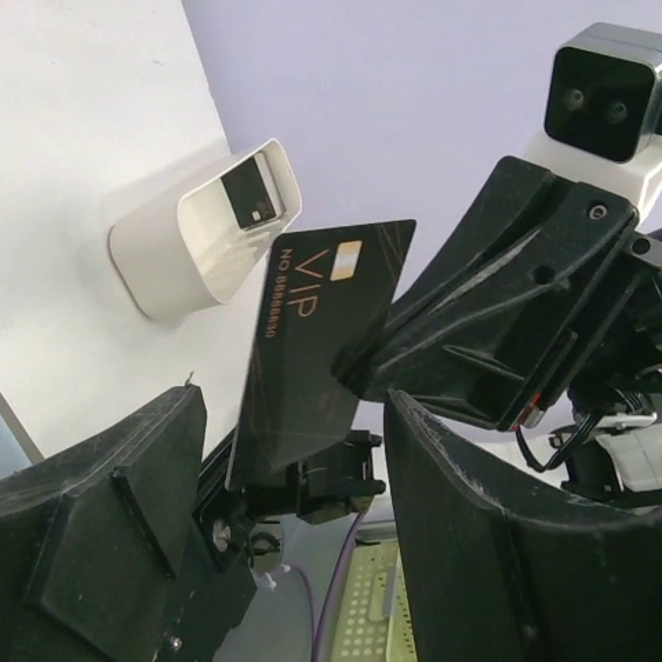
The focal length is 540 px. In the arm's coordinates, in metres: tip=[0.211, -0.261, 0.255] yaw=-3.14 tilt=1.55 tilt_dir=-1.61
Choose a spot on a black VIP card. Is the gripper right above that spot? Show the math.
Black VIP card: pixel (324, 331)
Where the gripper would land: (254, 403)
Error right in the picture: about 0.003 m
Error up in the picture: about 0.021 m
Picture right, in the arm's axes = (cos(yaw), sin(yaw)) = (cos(-3.14), sin(-3.14)) = (-1.000, -0.002)
Picture up, in the arm's axes = (-sin(yaw), cos(yaw)) = (0.002, -1.000)
Move = error right * picture right + error up * picture up = 0.003 * (-1.000, -0.002) + 0.021 * (0.002, -1.000) = (-0.003, -0.021) m
New position = tip + move = (0.211, -0.261) + (-0.003, -0.021) = (0.208, -0.282) m
Length of the move = sqrt((-0.003)^2 + (-0.021)^2) = 0.021 m
Lined up (within 0.02 m)? 0.021 >= 0.02, so no
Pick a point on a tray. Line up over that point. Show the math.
Tray: pixel (159, 255)
Where the gripper would land: (254, 403)
Error right in the picture: about 0.122 m, ignoring height (the point only appears left of the landing spot because of the viewpoint)
Error up in the picture: about 0.242 m
Picture right, in the arm's axes = (cos(yaw), sin(yaw)) = (cos(-3.14), sin(-3.14)) = (-1.000, -0.002)
Picture up, in the arm's axes = (-sin(yaw), cos(yaw)) = (0.002, -1.000)
Move = error right * picture right + error up * picture up = 0.122 * (-1.000, -0.002) + 0.242 * (0.002, -1.000) = (-0.122, -0.242) m
New position = tip + move = (0.211, -0.261) + (-0.122, -0.242) = (0.089, -0.503) m
Length of the move = sqrt((-0.122)^2 + (-0.242)^2) = 0.271 m
Already lined up (within 0.02 m)? 0.271 >= 0.02, so no
